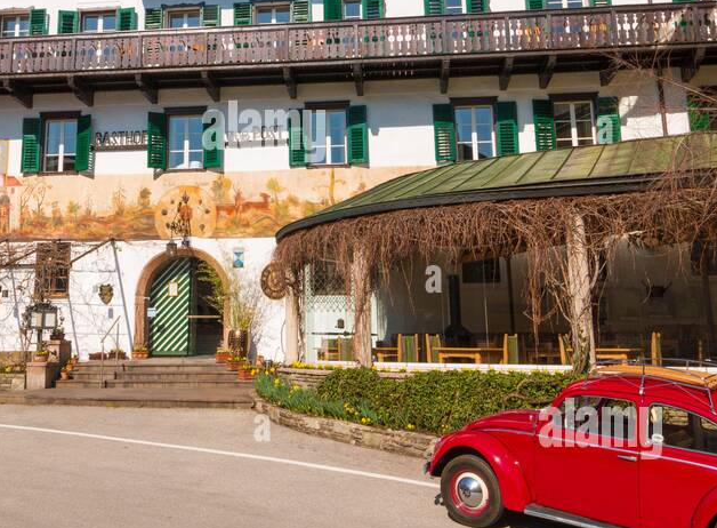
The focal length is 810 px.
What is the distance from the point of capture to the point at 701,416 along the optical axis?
7.09 m

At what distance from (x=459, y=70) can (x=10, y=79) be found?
12.0m

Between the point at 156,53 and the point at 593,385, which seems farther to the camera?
the point at 156,53

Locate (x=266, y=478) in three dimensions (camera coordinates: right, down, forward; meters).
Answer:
(-1.12, 2.52, 9.85)

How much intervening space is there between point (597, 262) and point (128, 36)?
14002mm

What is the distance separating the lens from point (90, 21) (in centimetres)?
2217

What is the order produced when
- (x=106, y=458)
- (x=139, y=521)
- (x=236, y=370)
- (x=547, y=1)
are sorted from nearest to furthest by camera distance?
1. (x=139, y=521)
2. (x=106, y=458)
3. (x=236, y=370)
4. (x=547, y=1)

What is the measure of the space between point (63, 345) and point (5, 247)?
3401mm

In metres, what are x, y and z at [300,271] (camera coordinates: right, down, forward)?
(-1.17, 0.13, 16.08)

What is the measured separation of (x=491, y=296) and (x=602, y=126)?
5173mm

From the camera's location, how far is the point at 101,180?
70.1ft

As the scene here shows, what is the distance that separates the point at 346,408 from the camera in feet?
41.5

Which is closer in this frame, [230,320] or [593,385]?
[593,385]

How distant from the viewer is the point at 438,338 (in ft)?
54.8

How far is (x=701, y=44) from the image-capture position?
19.8m

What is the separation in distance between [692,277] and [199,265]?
39.4 ft

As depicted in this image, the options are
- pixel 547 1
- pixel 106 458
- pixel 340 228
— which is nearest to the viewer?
pixel 106 458

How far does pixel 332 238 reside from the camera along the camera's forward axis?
573 inches

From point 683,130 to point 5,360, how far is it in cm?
1766

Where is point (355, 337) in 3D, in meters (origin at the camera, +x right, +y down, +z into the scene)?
(-0.09, 1.24, 14.24)

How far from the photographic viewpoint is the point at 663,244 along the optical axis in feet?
44.4

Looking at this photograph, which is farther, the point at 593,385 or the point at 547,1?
the point at 547,1

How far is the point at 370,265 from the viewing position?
45.7 feet
